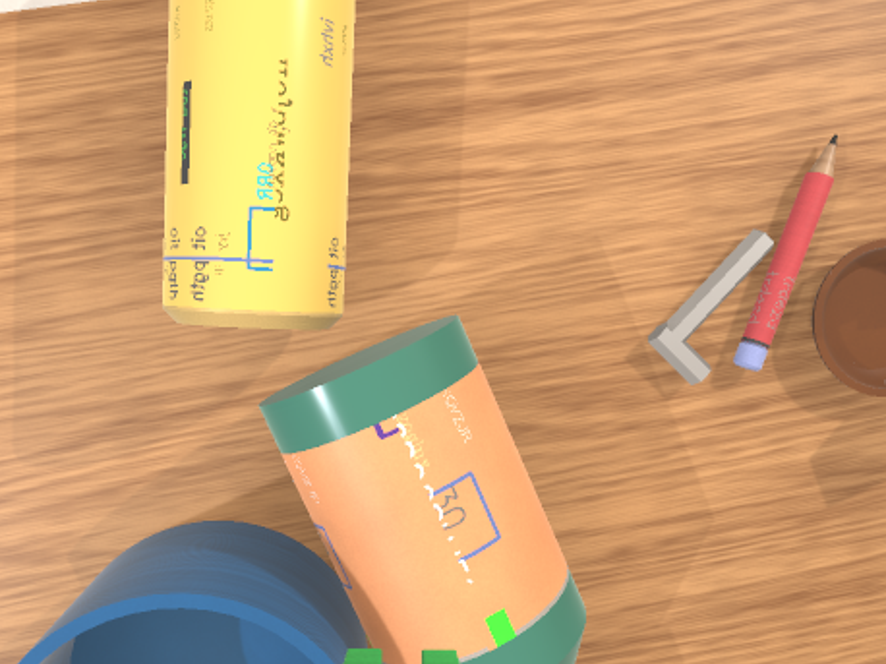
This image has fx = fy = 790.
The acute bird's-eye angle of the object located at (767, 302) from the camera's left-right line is 70°.
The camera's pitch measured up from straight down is 7°.
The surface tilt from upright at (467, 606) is 89°.
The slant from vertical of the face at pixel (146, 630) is 90°.
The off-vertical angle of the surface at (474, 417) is 44°.
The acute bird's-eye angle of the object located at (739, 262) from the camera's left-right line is 46°.
